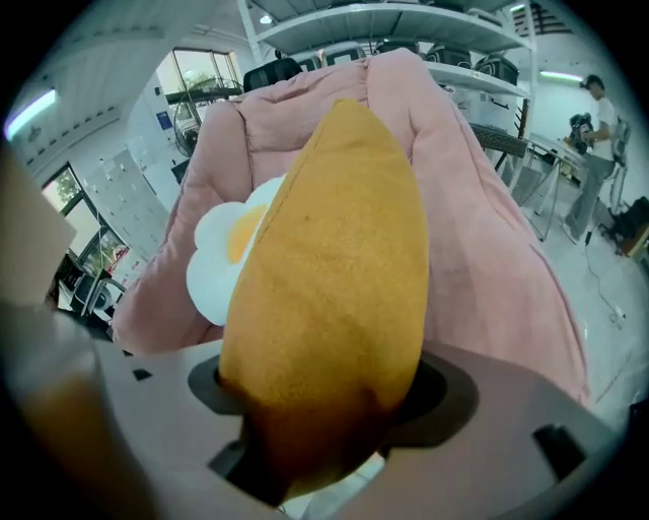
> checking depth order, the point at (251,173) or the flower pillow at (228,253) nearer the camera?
flower pillow at (228,253)
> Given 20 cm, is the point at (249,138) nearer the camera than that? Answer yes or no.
No.
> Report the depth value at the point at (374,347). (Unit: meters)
0.064
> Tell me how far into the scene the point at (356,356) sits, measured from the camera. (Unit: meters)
0.062
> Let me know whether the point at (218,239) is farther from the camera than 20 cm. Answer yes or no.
Yes.
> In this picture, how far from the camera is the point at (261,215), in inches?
9.7
